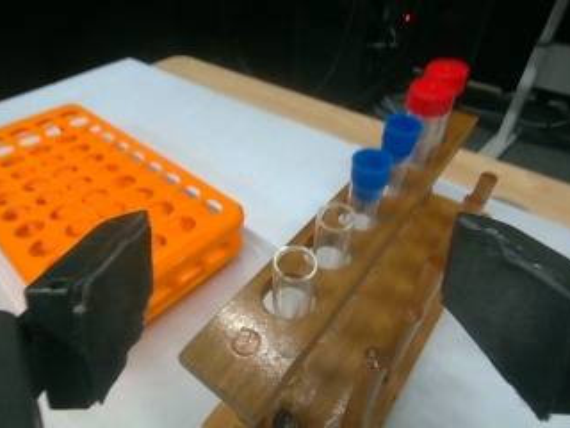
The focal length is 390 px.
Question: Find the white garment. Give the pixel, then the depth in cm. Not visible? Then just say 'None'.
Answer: None

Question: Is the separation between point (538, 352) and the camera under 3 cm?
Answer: no

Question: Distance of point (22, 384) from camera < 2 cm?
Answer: no

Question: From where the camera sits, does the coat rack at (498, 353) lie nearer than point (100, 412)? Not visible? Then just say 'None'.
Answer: None

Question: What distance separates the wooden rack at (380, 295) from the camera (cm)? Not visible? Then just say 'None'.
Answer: It's about 23.9 cm away.

